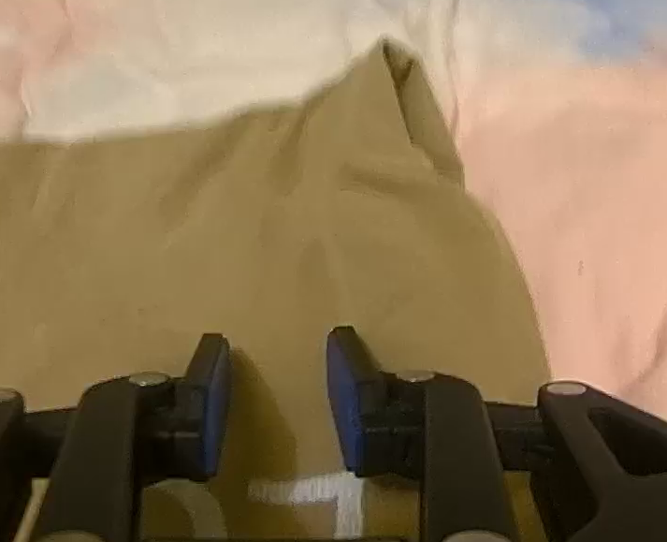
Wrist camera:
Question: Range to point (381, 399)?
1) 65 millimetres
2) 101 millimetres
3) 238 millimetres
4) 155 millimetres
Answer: 2

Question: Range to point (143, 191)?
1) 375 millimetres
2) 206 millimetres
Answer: 2

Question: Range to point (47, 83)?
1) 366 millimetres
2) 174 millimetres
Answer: 1

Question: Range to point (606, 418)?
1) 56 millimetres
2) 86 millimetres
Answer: 2

